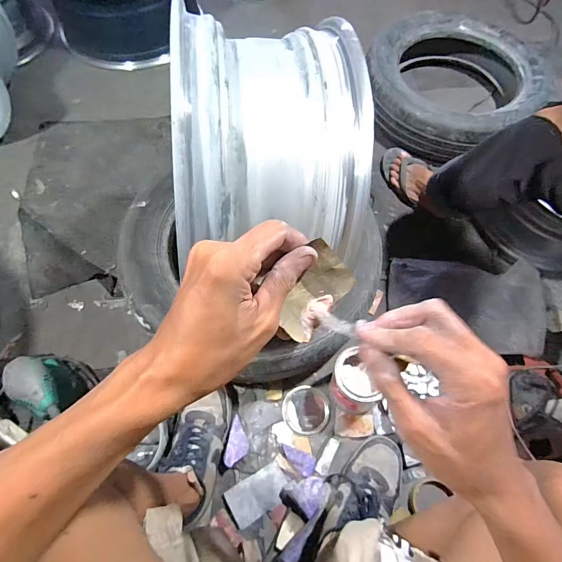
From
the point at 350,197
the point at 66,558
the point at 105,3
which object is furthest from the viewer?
the point at 105,3

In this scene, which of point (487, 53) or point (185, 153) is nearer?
point (185, 153)

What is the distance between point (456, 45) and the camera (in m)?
1.052

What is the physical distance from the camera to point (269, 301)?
235 millimetres

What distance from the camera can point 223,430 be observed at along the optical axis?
26.55 inches

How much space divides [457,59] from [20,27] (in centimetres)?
137.9

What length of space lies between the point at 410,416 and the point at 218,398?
0.519 meters

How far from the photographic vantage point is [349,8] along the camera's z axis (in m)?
1.353

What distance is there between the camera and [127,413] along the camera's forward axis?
203mm

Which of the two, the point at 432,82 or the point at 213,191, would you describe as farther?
the point at 432,82

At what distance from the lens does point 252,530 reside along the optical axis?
64.0 cm

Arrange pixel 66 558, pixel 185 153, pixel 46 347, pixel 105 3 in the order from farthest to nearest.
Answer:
pixel 105 3 > pixel 46 347 > pixel 185 153 > pixel 66 558

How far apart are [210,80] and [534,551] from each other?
1.567ft

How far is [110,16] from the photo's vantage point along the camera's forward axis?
3.772 ft

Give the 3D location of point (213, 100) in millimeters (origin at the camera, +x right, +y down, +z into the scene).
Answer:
(-71, -188, 371)

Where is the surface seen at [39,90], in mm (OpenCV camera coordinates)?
(-771, -608, 1134)

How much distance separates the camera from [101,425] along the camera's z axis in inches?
7.87

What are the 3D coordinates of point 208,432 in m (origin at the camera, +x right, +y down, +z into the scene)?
(-0.132, 0.276, 0.648)

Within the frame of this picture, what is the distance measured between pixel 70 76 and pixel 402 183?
1.136 m

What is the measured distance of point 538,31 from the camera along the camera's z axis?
1218mm

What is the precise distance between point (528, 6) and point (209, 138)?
1.531 metres

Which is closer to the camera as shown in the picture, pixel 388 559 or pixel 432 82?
pixel 388 559

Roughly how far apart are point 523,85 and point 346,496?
1106 mm
